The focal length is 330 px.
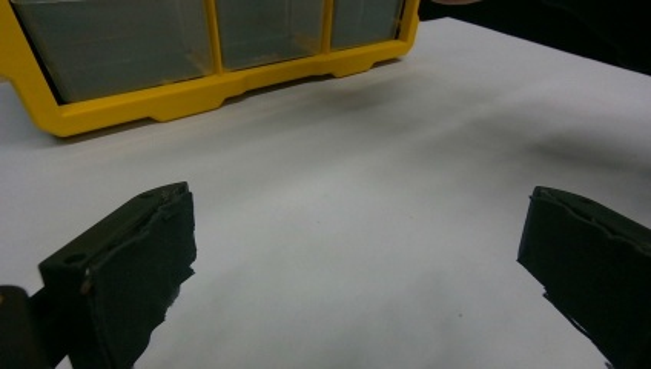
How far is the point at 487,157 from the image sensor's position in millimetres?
271

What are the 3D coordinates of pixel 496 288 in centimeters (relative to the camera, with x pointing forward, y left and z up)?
(17.5, -9.0, -5.4)

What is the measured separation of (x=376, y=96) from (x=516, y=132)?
0.447 ft

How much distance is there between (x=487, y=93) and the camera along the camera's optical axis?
372mm

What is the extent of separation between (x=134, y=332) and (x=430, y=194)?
0.199 m

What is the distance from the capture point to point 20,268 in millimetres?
161

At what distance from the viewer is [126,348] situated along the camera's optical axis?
2.45 inches

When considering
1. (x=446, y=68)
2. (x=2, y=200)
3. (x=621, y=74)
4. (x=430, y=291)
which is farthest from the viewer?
(x=621, y=74)

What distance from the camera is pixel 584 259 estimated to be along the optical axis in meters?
0.071

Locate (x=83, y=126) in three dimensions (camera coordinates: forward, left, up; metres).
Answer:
(0.238, 0.174, 0.042)

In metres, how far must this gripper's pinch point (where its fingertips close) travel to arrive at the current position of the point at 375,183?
0.122

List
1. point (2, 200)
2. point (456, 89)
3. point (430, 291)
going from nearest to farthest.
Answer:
point (430, 291), point (2, 200), point (456, 89)

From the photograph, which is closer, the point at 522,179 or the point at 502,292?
the point at 502,292

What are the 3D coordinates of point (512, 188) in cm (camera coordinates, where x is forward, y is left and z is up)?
(24.2, -13.6, -0.3)

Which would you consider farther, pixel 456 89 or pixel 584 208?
pixel 456 89

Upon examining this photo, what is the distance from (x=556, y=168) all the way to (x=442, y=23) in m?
0.436

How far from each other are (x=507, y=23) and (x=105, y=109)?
0.653m

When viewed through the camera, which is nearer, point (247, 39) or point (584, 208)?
point (584, 208)

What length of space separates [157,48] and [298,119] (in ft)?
0.400

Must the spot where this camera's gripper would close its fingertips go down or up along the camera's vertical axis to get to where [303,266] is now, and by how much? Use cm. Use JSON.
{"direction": "down", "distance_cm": 3.6}

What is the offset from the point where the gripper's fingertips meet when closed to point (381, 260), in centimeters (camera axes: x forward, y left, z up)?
(6.9, -2.1, -3.4)

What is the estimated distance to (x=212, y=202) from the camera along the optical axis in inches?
8.14

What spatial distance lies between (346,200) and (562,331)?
0.131 meters

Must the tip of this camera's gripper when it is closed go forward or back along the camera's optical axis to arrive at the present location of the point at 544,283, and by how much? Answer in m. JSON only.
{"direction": "back", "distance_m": 0.031}

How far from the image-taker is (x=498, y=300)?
169 millimetres

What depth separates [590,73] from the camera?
0.452m

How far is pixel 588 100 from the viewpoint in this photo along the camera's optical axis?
37.8 centimetres
